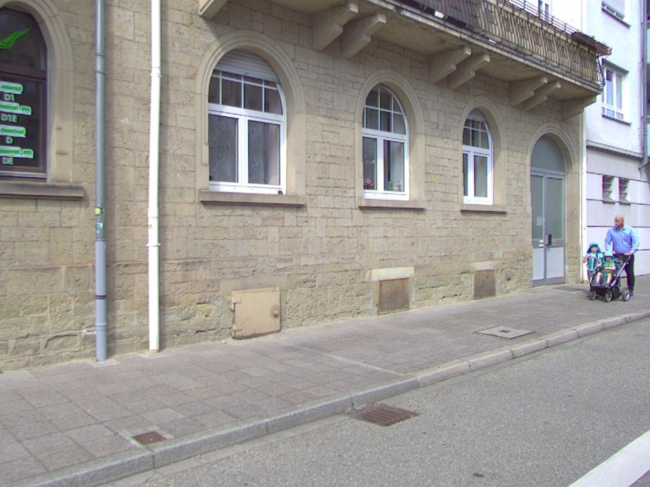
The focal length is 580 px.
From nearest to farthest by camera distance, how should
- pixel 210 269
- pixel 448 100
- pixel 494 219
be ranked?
1. pixel 210 269
2. pixel 448 100
3. pixel 494 219

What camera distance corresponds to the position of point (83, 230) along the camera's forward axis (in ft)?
19.6

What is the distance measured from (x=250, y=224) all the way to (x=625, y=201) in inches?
540

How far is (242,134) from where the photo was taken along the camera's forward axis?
7.81 metres

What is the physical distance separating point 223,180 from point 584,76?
10.5m

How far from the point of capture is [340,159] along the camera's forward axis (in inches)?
349

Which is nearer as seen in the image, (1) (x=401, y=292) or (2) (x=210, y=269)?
(2) (x=210, y=269)

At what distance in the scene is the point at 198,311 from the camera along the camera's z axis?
702 centimetres

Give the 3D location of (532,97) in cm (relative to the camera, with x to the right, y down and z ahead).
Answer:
(451, -309, 1306)

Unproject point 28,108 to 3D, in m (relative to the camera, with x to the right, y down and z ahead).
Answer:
(-3.13, -1.37, 5.78)

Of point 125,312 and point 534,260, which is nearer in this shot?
point 125,312

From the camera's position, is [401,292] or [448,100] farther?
[448,100]

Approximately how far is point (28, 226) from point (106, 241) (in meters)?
0.80

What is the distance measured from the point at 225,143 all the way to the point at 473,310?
16.9 ft

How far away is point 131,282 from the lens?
6.35m

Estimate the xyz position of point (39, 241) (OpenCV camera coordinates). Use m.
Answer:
(-2.92, -0.02, 5.64)

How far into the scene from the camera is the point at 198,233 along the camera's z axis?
23.0ft

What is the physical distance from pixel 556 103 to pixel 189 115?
10.3 meters

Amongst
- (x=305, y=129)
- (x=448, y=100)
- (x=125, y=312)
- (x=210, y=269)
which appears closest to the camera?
(x=125, y=312)

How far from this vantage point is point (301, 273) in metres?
8.25

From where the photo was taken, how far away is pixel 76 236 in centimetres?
592

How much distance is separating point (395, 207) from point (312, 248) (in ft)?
6.69

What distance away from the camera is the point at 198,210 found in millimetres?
7028
